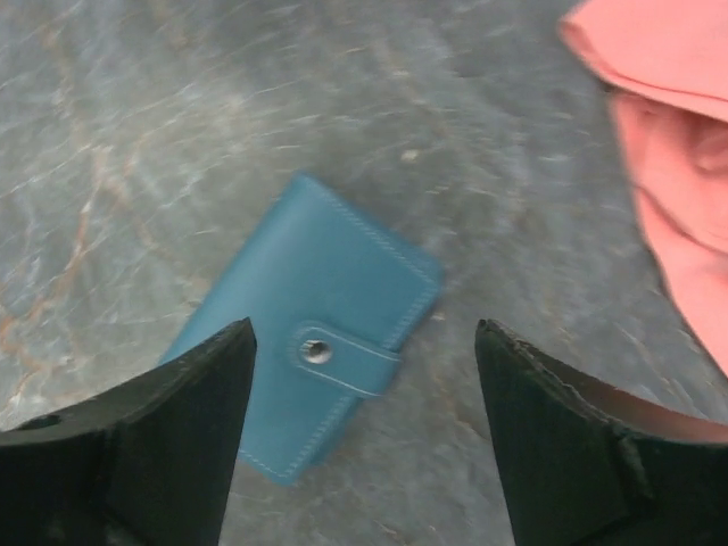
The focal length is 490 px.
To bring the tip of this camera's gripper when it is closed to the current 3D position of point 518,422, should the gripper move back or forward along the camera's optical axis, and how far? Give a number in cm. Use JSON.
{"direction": "back", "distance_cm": 4.1}

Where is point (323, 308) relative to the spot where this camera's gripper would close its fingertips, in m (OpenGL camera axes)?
(-0.016, 0.003, -0.044)

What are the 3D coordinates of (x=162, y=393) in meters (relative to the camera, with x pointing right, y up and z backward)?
(-0.036, -0.022, -0.089)

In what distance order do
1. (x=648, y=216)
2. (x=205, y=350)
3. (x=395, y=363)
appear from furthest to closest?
(x=648, y=216)
(x=395, y=363)
(x=205, y=350)

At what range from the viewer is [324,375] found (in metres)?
0.192

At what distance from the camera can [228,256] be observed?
210 millimetres

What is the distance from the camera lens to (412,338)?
0.219m

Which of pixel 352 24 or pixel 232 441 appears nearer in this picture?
pixel 232 441

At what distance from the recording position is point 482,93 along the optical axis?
0.220m

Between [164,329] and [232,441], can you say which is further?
[164,329]

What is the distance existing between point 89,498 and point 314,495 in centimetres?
16.9

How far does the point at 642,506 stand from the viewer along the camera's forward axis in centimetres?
6.0

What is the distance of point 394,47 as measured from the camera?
21.5cm

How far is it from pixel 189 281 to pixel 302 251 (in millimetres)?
53

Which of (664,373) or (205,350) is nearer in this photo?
(205,350)

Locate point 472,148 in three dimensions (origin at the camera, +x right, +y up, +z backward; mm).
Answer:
(49, 56, -220)

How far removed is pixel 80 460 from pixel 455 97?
0.202 metres

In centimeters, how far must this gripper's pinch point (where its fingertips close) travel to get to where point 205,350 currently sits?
5.1

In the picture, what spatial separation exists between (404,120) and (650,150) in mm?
111

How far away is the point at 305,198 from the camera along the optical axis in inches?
7.65

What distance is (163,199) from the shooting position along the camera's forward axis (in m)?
0.207

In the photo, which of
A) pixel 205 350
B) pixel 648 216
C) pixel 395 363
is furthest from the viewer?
pixel 648 216

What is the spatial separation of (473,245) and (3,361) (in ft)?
0.670

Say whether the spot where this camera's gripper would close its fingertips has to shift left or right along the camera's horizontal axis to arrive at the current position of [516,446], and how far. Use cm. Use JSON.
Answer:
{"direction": "right", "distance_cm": 3.4}

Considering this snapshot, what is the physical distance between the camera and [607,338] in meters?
0.229

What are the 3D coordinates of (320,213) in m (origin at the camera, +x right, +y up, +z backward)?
(-0.017, 0.023, -0.194)
